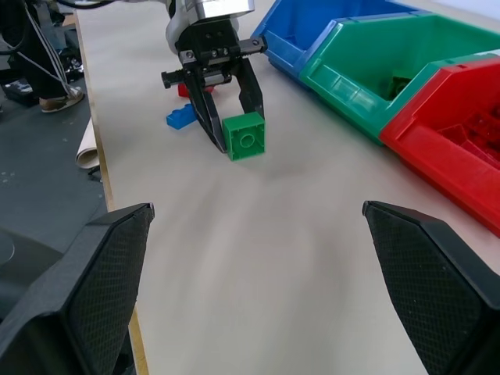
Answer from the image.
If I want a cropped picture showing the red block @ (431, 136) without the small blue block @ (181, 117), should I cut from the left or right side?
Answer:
Left.
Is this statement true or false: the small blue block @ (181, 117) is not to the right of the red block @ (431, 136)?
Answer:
True.
